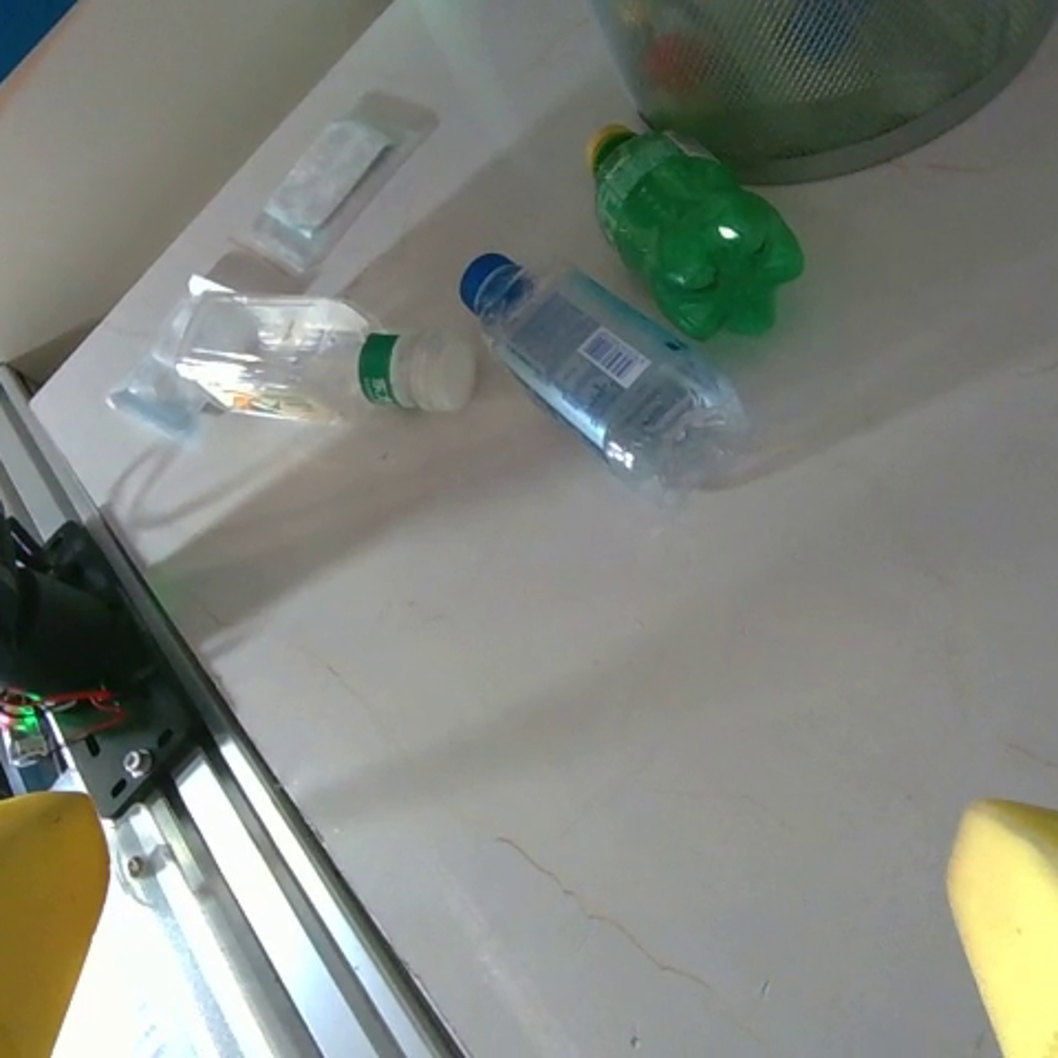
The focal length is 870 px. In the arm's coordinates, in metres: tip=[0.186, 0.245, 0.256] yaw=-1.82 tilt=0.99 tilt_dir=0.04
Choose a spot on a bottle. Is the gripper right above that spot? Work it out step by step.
Bottle: at (713, 252)
Where the gripper would land: (810, 924)
Offset right in the image ≈ 0.005 m (measured in the arm's xy plane; from this camera angle, the point appears left of the landing spot)
Offset up in the image ≈ 0.245 m
Image right, in the arm's axes = (cos(yaw), sin(yaw)) = (cos(-1.82), sin(-1.82)) = (-0.247, -0.969)
Image up, in the arm's axes = (-sin(yaw), cos(yaw)) = (0.969, -0.247)
Move = offset right * image right + offset up * image up = 0.005 * (-0.247, -0.969) + 0.245 * (0.969, -0.247) = (0.236, -0.065) m
New position = tip + move = (0.186, 0.245) + (0.236, -0.065) = (0.422, 0.180) m
Distance to move = sqrt(0.236^2 + (-0.065)^2) = 0.245 m
Lined up (within 0.02 m)? 0.245 >= 0.02, so no
